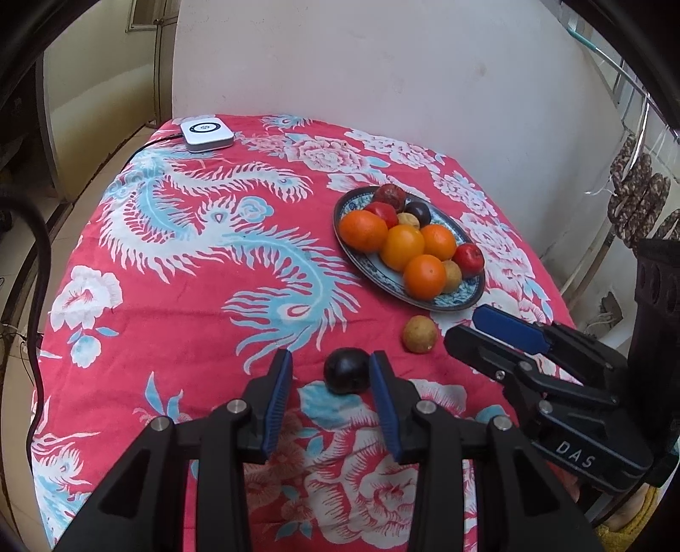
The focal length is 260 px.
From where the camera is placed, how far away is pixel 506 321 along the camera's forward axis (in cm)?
13.9

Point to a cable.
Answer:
(165, 138)

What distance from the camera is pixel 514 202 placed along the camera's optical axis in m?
0.587

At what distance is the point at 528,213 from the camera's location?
2.071ft

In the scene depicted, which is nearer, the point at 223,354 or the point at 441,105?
the point at 223,354

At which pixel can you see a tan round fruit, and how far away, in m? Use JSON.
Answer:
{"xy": [420, 333], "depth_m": 0.147}

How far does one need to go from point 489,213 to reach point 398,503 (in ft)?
1.317

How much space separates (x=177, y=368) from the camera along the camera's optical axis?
0.118 meters

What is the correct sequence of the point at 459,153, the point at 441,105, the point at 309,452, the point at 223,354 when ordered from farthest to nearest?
the point at 459,153
the point at 441,105
the point at 223,354
the point at 309,452

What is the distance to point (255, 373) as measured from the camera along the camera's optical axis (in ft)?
0.423

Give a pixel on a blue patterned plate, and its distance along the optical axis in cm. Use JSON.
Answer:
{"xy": [457, 299], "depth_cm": 18.8}

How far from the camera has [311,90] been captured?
0.323m

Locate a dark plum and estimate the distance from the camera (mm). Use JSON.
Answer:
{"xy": [347, 370], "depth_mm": 123}

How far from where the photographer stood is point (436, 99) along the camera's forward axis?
1.148ft

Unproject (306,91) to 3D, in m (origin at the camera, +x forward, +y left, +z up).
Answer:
(0.323, 0.035, 0.317)

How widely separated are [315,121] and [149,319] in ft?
1.280

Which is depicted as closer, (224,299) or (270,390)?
(270,390)

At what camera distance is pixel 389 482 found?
0.106 metres

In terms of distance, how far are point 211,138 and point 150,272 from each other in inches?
7.67

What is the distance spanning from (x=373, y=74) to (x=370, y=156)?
6.32 inches

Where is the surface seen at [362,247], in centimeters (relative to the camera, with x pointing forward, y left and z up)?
(17.3, -2.3, 2.9)
